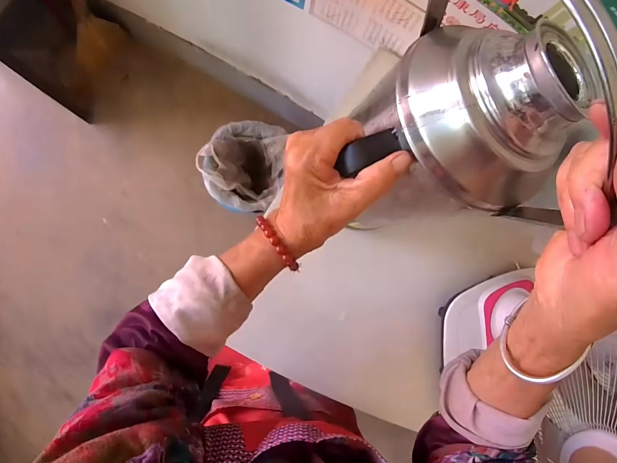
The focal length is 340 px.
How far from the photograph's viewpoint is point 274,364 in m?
0.510

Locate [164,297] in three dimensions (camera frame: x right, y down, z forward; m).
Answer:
(-0.123, 0.057, 0.269)

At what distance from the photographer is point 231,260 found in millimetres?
275

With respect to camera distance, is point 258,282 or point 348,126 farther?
point 258,282

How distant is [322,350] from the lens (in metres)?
0.509

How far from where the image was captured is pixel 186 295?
265mm

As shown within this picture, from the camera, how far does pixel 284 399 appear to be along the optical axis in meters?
0.447

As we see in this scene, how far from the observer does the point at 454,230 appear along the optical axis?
503mm

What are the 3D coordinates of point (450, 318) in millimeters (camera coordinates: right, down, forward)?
(221, 138, 489)

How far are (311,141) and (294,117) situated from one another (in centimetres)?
97.9

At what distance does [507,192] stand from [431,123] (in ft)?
0.252

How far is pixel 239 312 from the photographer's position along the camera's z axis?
0.934ft

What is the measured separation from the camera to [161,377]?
0.232m

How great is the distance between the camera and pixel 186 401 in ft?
0.814

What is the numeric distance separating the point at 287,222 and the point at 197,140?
102.0 centimetres

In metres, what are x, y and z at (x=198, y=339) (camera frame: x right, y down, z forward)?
(-0.093, 0.091, 0.267)

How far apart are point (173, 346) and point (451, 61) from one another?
11.48 inches

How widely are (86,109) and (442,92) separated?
1334mm

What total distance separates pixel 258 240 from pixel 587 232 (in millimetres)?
226
